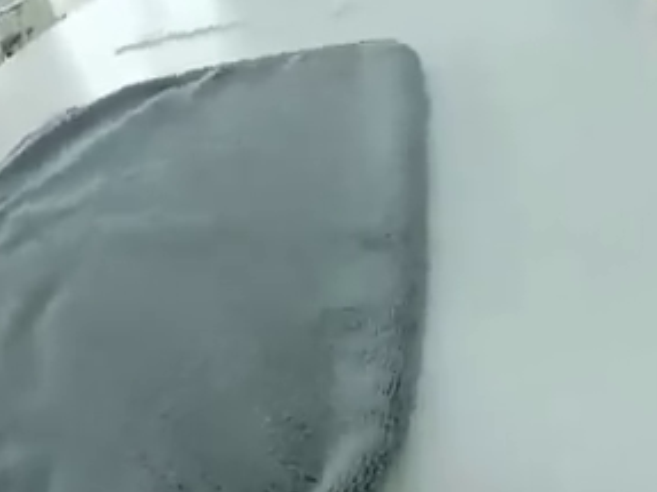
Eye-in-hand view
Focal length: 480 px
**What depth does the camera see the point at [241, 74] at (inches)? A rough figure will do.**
14 in.

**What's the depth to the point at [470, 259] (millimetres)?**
195 mm.

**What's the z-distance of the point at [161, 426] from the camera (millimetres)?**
155 mm.

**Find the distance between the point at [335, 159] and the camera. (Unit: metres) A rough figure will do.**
0.25 m.

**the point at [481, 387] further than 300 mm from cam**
No.

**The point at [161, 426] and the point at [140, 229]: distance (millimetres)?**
115 mm.

